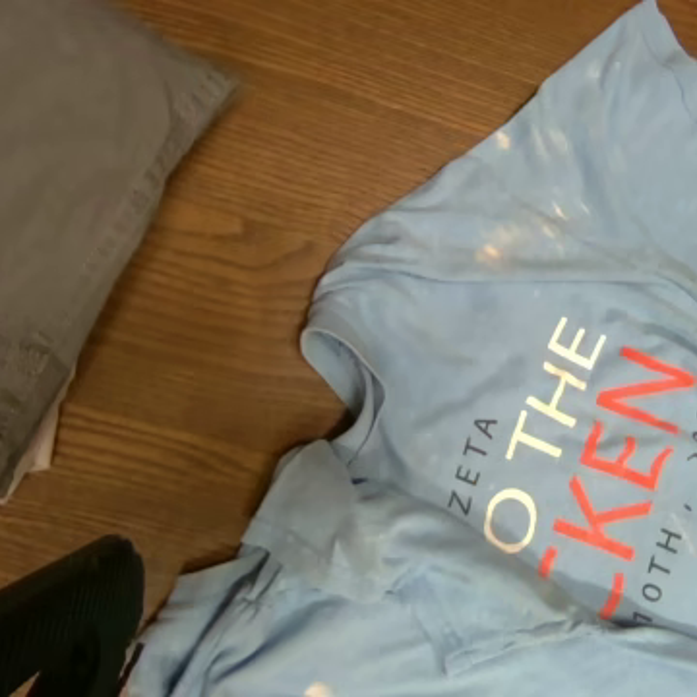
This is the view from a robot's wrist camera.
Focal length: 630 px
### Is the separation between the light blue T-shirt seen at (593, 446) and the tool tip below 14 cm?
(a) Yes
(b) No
(b) No

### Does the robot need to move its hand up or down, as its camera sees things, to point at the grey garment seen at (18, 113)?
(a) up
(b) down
(a) up

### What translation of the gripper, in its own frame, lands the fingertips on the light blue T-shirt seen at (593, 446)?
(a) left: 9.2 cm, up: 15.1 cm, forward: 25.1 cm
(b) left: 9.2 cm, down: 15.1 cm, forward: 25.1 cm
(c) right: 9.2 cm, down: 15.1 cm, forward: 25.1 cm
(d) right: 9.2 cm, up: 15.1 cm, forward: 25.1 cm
(c) right: 9.2 cm, down: 15.1 cm, forward: 25.1 cm

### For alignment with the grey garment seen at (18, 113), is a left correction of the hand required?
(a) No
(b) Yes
(b) Yes

